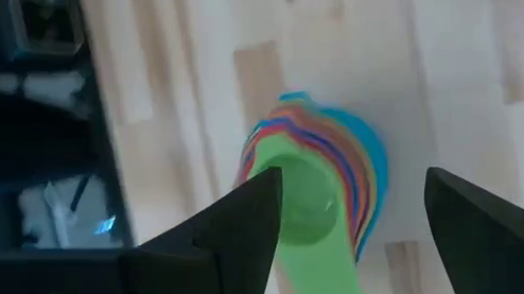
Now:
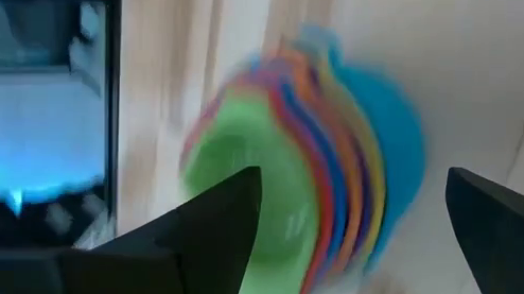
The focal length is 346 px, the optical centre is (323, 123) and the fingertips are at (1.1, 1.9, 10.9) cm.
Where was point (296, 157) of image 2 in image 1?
[322, 166]
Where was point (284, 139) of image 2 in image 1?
[311, 155]
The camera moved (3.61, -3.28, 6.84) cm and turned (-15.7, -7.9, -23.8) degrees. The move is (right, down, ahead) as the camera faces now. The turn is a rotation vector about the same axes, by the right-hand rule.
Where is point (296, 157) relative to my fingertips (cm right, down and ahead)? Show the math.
In image 1: (322, 166)
Lens distortion: small
Without the rotation = (322, 166) rotated by (15.7, 7.9, 23.8) degrees = (371, 79)
Parallax in y = 79 - 157 = -78 px
Pixels from centre = 79 - 123 = -44 px
Depth = (focal length * move down - pixels from centre * move ahead) / parallax = (346 * (-3.28) - (-44) * 6.84) / (-78) = (-1134.88 - (-300.96)) / (-78) = -833.92 / (-78) = 10.7 cm
Right of the camera = (x - centre x) * depth / focal length = (296 - 323) * 10.7 / 346 = -0.8 cm
Down from the camera = (y - centre y) * depth / focal length = (157 - 123) * 10.7 / 346 = 1.1 cm
Offset = (right, down, depth) - fingertips = (-0.8, 1.1, 10.7) - (1.1, 1.9, 10.9) = (-1.9, -0.8, -0.2) cm
Between the fingers? yes
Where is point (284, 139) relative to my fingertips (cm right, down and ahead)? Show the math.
In image 1: (311, 155)
Lens distortion: small
Without the rotation = (311, 155) rotated by (15.7, 7.9, 23.8) degrees = (366, 64)
Parallax in x = 366 - 284 = 82 px
Pixels from centre = 366 - 323 = 43 px
Depth = (focal length * move right - pixels from centre * move ahead) / parallax = (346 * 3.61 - 43 * 6.84) / 82 = (1249.06 - 294.12) / 82 = 954.94 / 82 = 11.6 cm
Right of the camera = (x - centre x) * depth / focal length = (284 - 323) * 11.6 / 346 = -1.3 cm
Down from the camera = (y - centre y) * depth / focal length = (139 - 123) * 11.6 / 346 = 0.5 cm
Offset = (right, down, depth) - fingertips = (-1.3, 0.5, 11.6) - (1.1, 1.9, 10.9) = (-2.4, -1.4, 0.7) cm
Between the fingers? maybe
